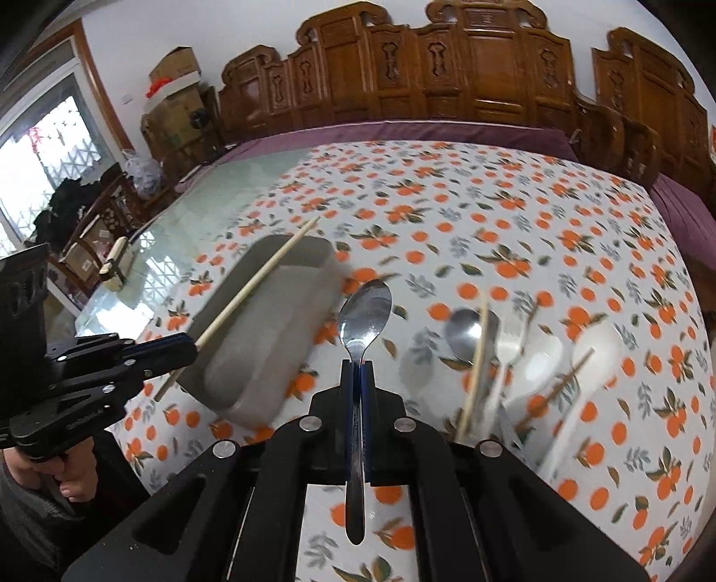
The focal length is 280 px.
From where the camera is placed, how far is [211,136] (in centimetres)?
150.7

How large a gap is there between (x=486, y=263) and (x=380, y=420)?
10.28 inches

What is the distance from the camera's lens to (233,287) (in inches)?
12.23

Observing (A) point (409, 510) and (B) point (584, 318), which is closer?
(A) point (409, 510)

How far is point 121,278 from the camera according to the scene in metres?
0.52

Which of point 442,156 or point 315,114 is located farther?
point 315,114

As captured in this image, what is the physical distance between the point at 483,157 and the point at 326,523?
0.61 m

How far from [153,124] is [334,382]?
2140 mm

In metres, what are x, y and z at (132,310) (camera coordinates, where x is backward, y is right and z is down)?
(-0.435, -0.466, 0.017)

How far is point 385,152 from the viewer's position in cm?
54.3

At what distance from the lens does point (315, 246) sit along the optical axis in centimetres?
31.1

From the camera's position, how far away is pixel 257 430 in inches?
9.08

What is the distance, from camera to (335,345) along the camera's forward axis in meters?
0.27

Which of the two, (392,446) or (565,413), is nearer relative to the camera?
(392,446)

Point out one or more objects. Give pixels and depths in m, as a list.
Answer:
- fork (510, 344): 0.223 m
- steel spoon (365, 313): 0.137 m

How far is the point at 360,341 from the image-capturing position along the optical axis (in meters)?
0.13

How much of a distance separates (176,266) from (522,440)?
614mm

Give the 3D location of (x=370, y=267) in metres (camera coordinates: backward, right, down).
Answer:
(-0.327, 0.017, -0.041)
